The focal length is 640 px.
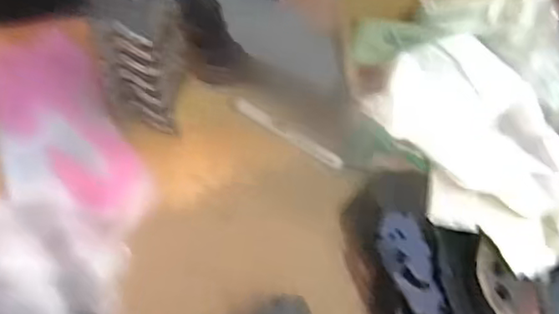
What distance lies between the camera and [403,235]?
66.8 centimetres

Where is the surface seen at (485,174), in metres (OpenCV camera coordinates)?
(0.215, 0.019, 0.686)

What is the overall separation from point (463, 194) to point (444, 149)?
0.205 feet

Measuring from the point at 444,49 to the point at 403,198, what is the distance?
0.672ft

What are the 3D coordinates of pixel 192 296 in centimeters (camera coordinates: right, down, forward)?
(-9.1, 14.6, 66.4)

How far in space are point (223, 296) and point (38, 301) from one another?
0.195 meters

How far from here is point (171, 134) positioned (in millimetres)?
750

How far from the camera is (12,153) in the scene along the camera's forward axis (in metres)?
0.782

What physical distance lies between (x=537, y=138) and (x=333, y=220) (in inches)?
9.03

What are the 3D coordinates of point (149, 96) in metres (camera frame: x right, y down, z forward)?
(-0.146, -0.067, 0.717)

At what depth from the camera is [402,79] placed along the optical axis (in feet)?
2.498

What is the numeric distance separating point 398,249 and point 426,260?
1.20 inches

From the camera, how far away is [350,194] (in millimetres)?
711

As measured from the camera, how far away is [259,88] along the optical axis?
0.782m

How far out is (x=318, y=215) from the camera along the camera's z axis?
70.9cm

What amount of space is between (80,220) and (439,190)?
1.186 ft

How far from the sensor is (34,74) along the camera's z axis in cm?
82.6

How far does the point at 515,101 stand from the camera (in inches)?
28.59
